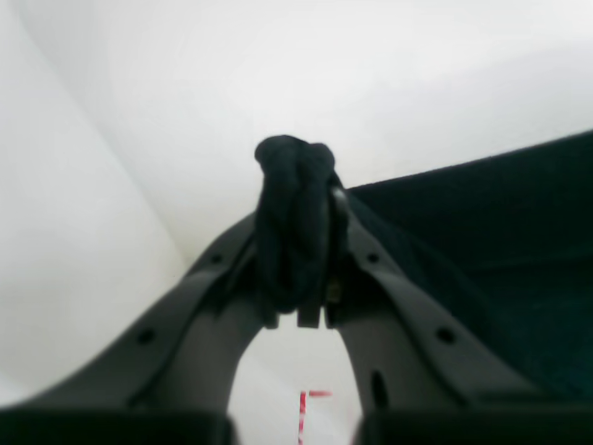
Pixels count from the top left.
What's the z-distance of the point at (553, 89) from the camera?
437 millimetres
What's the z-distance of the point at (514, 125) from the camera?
475 millimetres
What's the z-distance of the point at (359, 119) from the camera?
501 millimetres
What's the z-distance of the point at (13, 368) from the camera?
412 millimetres
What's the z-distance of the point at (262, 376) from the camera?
605 millimetres
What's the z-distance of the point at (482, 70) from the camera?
437 millimetres
